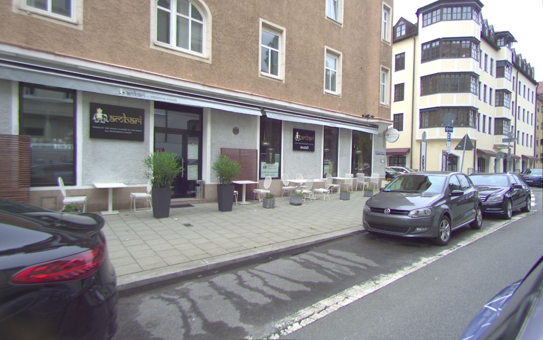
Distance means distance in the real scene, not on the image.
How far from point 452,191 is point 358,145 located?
39.6ft

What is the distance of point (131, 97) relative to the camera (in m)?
8.08

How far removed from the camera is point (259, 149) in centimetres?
1292

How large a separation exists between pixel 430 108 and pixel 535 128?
31.2 m

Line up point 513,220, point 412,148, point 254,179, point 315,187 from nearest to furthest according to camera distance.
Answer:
1. point 513,220
2. point 254,179
3. point 315,187
4. point 412,148

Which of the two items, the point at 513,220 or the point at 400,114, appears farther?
the point at 400,114

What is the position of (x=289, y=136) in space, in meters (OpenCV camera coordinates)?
(0.90, -1.24, 11.91)

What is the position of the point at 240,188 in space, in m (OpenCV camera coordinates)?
(-0.99, 0.76, 10.13)

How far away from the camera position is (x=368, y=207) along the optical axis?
20.6 feet

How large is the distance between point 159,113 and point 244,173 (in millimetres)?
4904

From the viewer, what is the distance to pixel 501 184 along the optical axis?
30.2ft

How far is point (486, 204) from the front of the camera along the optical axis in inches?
338

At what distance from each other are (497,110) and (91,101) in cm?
4022

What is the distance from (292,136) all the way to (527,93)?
155 ft

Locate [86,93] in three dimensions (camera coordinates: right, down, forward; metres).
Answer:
(-4.76, -1.85, 7.39)

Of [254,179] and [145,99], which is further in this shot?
[254,179]

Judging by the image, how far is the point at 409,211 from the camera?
215 inches

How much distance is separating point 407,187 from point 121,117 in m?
8.08

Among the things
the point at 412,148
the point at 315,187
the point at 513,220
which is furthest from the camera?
the point at 412,148

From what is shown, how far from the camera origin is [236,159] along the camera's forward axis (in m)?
9.99

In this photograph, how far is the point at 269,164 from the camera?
11.3 metres

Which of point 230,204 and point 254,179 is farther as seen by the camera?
point 254,179

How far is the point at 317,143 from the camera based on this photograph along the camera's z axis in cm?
1307
